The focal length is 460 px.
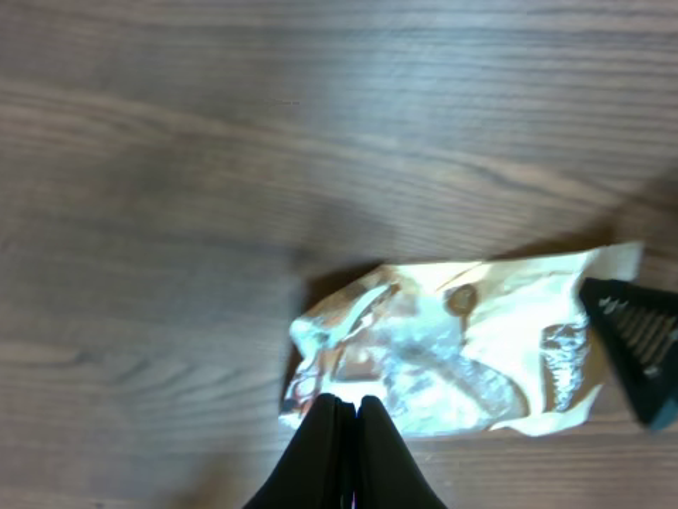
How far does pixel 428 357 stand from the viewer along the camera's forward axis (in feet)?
0.942

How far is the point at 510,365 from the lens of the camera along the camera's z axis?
0.916ft

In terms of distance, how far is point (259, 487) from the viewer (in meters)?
0.345

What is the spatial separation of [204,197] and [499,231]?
0.600 feet

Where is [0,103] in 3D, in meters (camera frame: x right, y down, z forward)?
(-0.184, -0.082, 0.250)

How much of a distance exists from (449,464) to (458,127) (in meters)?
0.247

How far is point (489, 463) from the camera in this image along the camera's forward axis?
1.142 feet

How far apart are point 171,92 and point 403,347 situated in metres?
0.199

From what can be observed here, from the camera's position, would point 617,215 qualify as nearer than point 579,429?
Yes

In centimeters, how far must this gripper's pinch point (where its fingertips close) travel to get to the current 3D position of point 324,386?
18.9

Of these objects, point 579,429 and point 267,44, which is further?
point 579,429

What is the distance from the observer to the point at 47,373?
11.97 inches

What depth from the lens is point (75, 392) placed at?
1.017 feet

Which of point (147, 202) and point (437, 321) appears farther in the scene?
point (437, 321)

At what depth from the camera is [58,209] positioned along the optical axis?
0.270 meters

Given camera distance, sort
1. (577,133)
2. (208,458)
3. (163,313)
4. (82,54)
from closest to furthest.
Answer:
1. (82,54)
2. (577,133)
3. (163,313)
4. (208,458)

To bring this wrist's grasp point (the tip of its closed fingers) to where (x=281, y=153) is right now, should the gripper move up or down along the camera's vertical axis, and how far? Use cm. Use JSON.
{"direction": "up", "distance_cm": 9.2}

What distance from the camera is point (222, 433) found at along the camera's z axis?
12.87 inches

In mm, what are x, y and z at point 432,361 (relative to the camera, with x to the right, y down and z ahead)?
(59, 67, 286)

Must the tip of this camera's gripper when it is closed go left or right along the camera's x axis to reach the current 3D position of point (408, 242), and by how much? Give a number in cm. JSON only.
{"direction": "right", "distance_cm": 4.3}

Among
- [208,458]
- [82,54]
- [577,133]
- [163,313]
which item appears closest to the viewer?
[82,54]

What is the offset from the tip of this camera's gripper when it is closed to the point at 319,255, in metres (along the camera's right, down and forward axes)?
(-0.013, -0.033, 0.192)

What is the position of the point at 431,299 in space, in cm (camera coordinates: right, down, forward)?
(6.0, 2.9, 29.5)

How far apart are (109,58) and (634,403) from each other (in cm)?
31.6

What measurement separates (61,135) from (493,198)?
0.254 meters

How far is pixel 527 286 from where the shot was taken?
0.268 metres

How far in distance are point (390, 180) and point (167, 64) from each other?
139 mm
